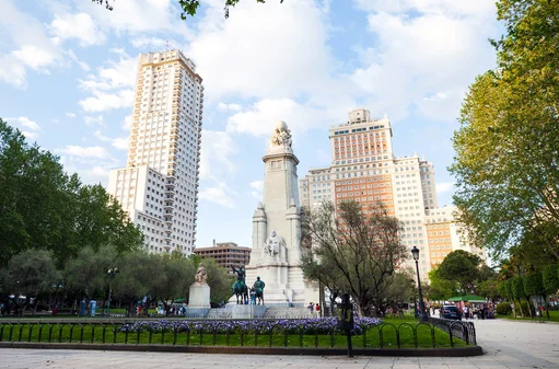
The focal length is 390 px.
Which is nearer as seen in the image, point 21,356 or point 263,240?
point 21,356

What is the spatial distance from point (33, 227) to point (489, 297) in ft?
237

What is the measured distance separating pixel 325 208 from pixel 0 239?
2672 cm

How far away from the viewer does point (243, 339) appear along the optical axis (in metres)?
13.8

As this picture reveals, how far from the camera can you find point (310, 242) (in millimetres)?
34803

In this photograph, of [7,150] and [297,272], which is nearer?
[7,150]

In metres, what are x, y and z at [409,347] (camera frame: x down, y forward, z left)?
(4.97, 12.06, -3.97)

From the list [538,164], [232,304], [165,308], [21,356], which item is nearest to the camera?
[21,356]

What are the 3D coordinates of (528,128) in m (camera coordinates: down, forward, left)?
(-2.39, 16.94, -10.67)

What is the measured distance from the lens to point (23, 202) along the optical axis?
111 ft

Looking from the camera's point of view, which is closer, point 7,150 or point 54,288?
point 7,150

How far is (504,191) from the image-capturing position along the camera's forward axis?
994 inches

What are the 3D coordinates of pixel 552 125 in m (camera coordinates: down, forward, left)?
(-2.27, 15.22, -10.51)

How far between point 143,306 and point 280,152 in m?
31.5

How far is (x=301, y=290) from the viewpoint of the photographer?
38958 millimetres

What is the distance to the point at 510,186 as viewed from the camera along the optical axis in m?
24.5

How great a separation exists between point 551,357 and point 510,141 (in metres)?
14.3

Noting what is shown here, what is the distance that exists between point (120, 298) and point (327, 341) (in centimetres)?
3750

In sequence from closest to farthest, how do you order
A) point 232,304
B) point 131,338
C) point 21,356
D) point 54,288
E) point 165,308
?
point 21,356
point 131,338
point 232,304
point 54,288
point 165,308

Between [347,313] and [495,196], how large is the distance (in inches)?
767

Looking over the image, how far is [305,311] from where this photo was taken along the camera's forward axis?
102ft

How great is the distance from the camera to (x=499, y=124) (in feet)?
68.1

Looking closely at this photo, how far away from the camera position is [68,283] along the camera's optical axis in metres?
36.9
